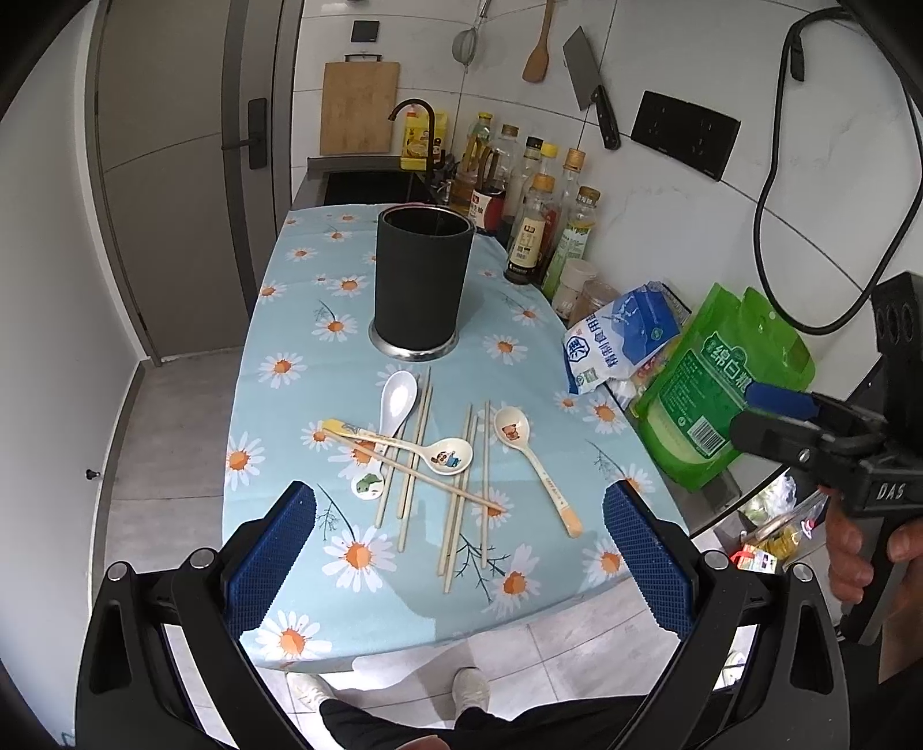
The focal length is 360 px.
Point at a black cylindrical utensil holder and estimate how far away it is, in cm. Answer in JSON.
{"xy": [422, 283], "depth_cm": 36.6}
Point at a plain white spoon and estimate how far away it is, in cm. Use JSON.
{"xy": [397, 402], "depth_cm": 37.0}
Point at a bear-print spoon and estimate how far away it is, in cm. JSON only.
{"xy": [533, 455], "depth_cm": 35.5}
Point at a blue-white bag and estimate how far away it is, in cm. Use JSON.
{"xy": [621, 338], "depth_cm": 43.2}
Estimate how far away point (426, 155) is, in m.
1.06
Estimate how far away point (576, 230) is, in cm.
49.9
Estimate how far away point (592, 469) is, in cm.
36.6
